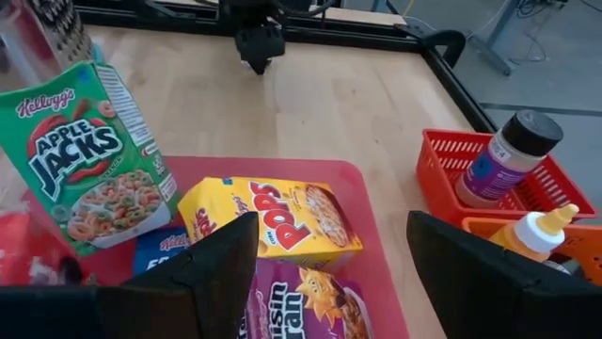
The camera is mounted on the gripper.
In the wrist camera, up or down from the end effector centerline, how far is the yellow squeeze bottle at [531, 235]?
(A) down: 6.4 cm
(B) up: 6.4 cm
A
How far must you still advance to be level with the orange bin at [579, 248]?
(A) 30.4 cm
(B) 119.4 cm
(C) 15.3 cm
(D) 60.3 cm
C
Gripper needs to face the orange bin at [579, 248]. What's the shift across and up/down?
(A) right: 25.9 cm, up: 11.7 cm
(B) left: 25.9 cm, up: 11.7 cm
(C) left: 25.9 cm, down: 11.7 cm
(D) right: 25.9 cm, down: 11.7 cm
D
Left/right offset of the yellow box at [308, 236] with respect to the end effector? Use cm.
Left: 0.7 cm
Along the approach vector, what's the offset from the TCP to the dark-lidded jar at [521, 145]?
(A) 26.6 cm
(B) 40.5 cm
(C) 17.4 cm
C
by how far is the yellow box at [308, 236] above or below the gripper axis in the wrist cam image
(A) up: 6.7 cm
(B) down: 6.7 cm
B
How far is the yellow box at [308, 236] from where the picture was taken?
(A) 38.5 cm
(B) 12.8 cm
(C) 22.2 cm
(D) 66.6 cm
C
